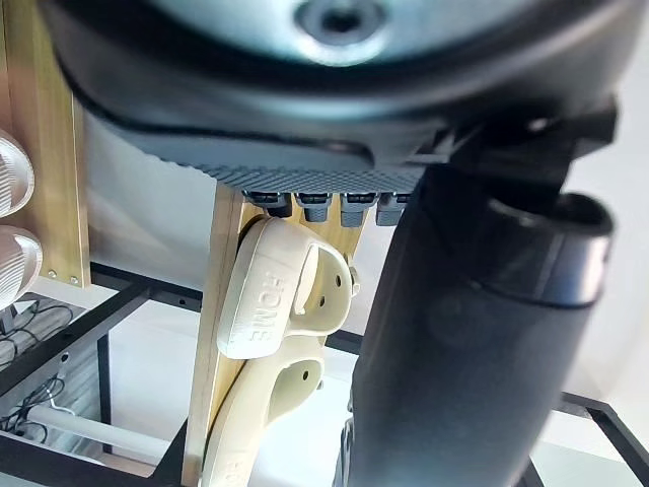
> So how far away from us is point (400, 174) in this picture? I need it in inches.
approx. 2.6 inches
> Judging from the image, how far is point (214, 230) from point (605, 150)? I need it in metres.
approx. 0.509 metres
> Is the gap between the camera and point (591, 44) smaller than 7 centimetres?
yes
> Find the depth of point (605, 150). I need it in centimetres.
approx. 39.8 centimetres
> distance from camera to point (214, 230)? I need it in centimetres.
approx. 12.1 centimetres
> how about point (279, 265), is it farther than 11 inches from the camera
no
